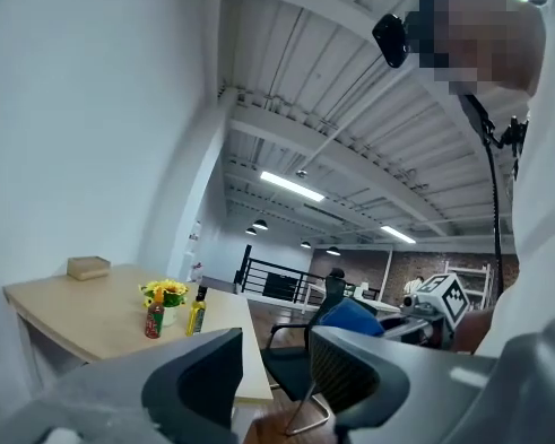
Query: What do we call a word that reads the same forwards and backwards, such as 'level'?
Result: A word that reads the same in both directions is called a palindrome.
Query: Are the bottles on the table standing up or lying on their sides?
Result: Standing upright
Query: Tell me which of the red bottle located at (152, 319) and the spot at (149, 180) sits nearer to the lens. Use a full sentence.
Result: Looking at the red bottle located at (152, 319) and the spot at (149, 180), what sits nearer the lens is the red bottle located at (152, 319).
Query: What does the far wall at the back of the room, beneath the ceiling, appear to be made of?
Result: Brick
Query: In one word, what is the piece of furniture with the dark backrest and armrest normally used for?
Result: Sitting
